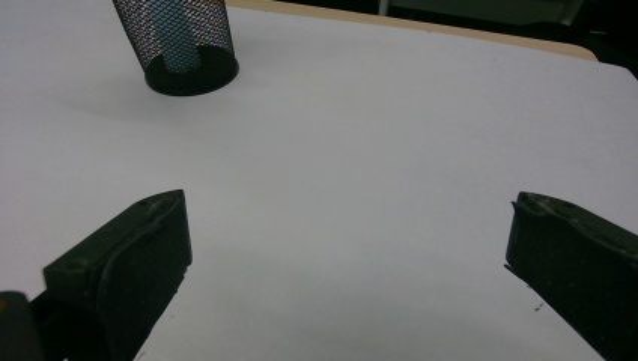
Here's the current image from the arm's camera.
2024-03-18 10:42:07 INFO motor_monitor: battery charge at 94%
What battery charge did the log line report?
The log line reported a battery charge of 94%.

Which is at less depth: the spot at pixel (500, 23) or the spot at pixel (325, 109)?
The spot at pixel (325, 109)

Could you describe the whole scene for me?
Two dark gripper fingers reach in from the lower left and lower right over a white surface. A black mesh holder with something blue inside stands near the top left. Beyond the surface there is a tan edge and a darker background.

I need to know which of the spot at pixel (465, 271) and the spot at pixel (330, 151) is farther from the camera.
The spot at pixel (330, 151)

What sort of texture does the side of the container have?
Its side is a fine black mesh you can see through.

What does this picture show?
It shows a mostly bare white tabletop seen between two dark gripper fingers, with a black mesh holder near the top left.

